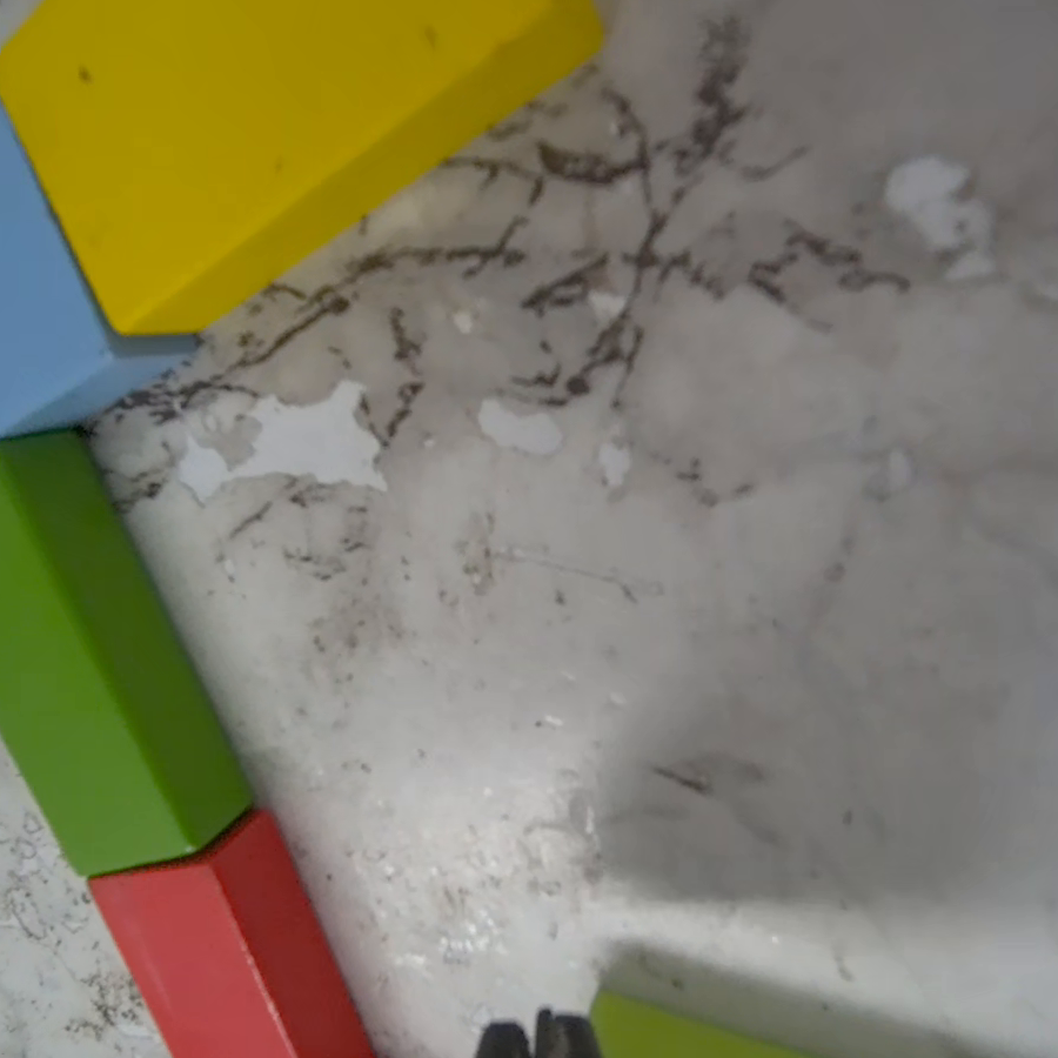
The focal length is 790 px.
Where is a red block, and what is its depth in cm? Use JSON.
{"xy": [215, 923], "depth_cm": 12.0}
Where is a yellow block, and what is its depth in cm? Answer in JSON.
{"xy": [246, 75], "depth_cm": 7.7}
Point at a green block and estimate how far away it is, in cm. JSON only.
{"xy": [11, 535], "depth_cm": 10.9}
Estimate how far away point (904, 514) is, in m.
0.083
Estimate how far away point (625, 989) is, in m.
0.116
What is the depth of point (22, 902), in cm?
16.4
